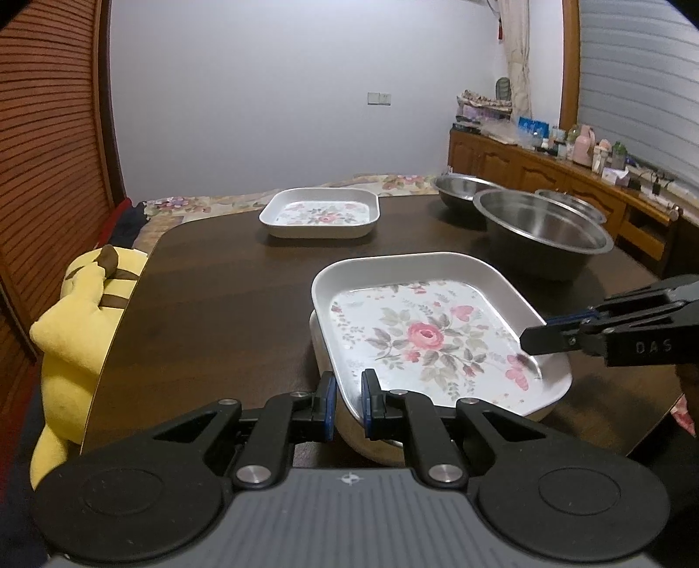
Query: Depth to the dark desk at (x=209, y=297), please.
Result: 0.280 metres
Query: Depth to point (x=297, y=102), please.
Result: 1.799 metres
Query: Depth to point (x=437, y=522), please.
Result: 0.046 metres
